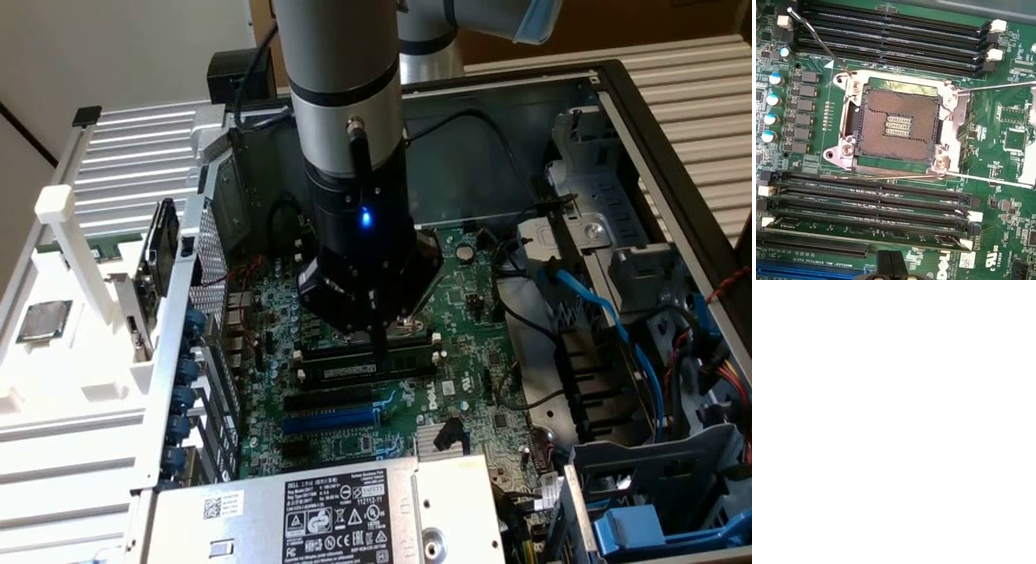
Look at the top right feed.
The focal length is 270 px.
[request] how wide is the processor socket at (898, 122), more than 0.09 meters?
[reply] no
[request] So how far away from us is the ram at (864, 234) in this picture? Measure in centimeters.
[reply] 18 centimeters
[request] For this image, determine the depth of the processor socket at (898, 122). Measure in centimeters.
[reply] 20 centimeters
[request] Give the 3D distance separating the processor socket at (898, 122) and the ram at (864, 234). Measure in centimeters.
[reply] 9 centimeters
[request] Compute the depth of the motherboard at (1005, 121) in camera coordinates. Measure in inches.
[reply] 8 inches
